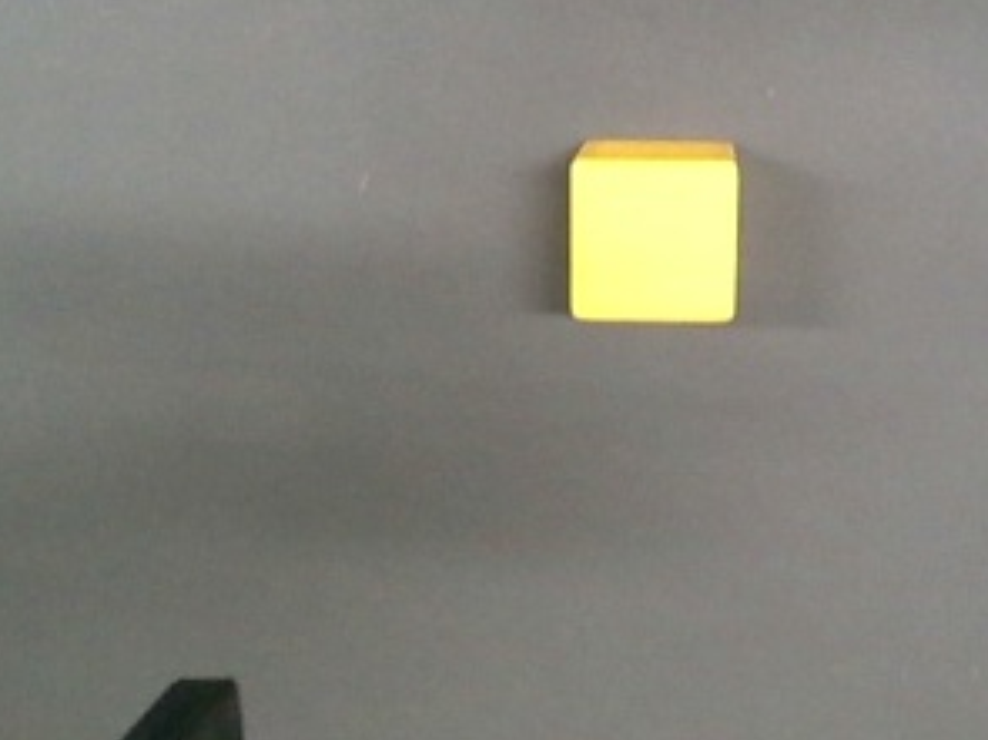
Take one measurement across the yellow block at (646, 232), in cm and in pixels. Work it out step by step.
Real size ≈ 4.9 cm
Endpoints: (571, 232), (735, 232)
Size in pixels = 735 - 571 = 164 px
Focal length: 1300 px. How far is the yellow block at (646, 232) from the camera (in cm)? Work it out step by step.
Distance from the camera = focal length · real size / size in pixels = 1300 · 4.9 / 164 = 38.8 cm
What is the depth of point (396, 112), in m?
0.434
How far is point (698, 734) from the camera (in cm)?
48.0
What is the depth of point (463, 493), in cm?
46.2
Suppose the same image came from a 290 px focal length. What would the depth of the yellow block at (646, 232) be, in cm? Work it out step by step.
Distance from the camera = focal length · real size / size in pixels = 290 · 4.9 / 164 = 8.7 cm
